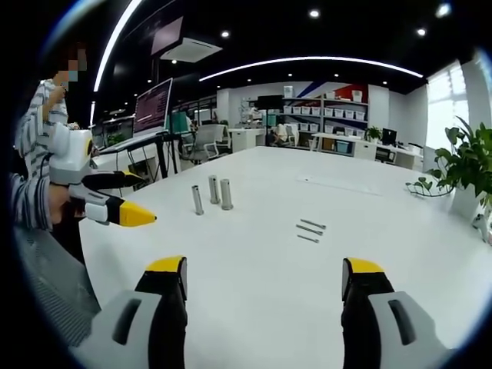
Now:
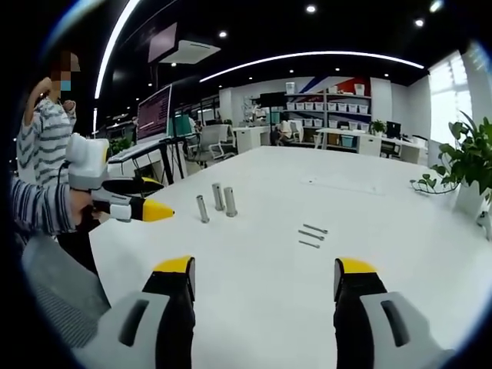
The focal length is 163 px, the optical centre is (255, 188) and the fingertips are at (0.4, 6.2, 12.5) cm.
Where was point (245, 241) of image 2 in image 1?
[241, 235]
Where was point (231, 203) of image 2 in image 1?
[227, 196]
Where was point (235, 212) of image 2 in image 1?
[231, 206]
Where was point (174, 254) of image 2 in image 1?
[166, 252]
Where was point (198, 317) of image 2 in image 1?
[190, 316]
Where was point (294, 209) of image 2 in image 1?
[292, 206]
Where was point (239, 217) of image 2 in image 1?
[235, 211]
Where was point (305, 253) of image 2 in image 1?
[303, 248]
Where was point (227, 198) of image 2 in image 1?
[223, 191]
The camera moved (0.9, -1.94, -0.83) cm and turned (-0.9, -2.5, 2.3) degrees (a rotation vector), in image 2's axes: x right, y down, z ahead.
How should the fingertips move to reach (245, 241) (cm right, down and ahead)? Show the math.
Same point in image 1: (241, 235)
Lens distortion: small
With the camera's turn undone = (241, 235) rotated by (0.9, 2.5, -2.3) degrees = (250, 233)
Disparity in y = 233 − 241 = -8 px, too small to triangulate
Estimated depth ≈ 28.4 cm
Right of the camera ≈ -1.8 cm
Down from the camera ≈ 9.7 cm
Offset = (right, down, depth) − fingertips = (-1.8, 9.7, 28.4) − (0.4, 6.2, 12.5) = (-2.2, 3.5, 15.9) cm
Between the fingers? no
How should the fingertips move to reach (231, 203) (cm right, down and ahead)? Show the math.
Same point in image 1: (227, 196)
Lens distortion: small
With the camera's turn undone = (227, 196) rotated by (0.9, 2.5, -2.3) degrees = (235, 194)
Disparity in y = 194 − 203 = -9 px, too small to triangulate
Estimated depth ≈ 35.4 cm
Right of the camera = (x − centre x) × depth ÷ focal length = (231 − 255) × 35.4 ÷ 163 = -5.2 cm
Down from the camera = (y − centre y) × depth ÷ focal length = (203 − 188) × 35.4 ÷ 163 = 3.3 cm
Offset = (right, down, depth) − fingertips = (-5.2, 3.3, 35.4) − (0.4, 6.2, 12.5) = (-5.6, -2.9, 22.9) cm
Between the fingers? no
